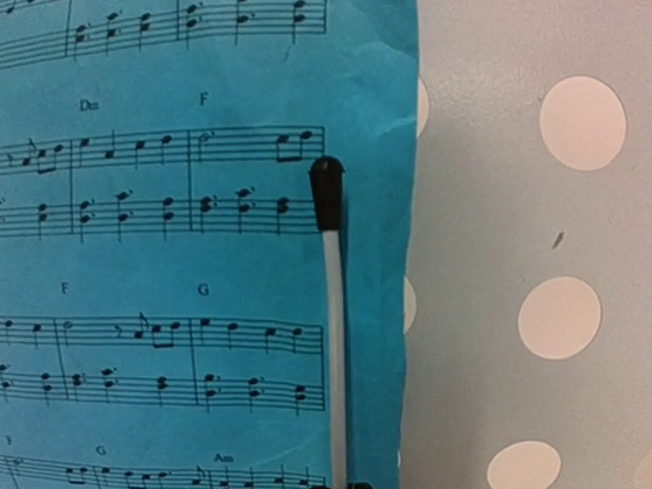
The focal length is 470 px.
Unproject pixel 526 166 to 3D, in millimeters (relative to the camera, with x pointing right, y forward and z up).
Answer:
(43, 94, 17)

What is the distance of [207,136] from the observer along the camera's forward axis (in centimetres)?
9.2

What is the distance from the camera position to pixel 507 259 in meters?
0.098

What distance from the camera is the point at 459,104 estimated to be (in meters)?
0.091

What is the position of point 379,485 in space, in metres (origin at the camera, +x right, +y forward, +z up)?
(0.013, 0.109, -0.062)

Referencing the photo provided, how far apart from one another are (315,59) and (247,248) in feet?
0.134

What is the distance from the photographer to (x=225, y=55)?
3.49 inches

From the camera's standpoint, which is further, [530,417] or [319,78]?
[530,417]

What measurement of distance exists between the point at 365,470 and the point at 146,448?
0.056 m

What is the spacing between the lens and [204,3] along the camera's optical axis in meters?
0.087

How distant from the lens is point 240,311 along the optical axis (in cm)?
9.9

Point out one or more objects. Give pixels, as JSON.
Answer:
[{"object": "white retaining wire", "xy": [336, 350]}]

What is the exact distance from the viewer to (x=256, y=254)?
0.096m

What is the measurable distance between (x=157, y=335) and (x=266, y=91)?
5.8 cm

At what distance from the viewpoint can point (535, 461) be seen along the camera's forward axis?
0.113 metres

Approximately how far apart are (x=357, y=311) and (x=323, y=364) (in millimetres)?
14
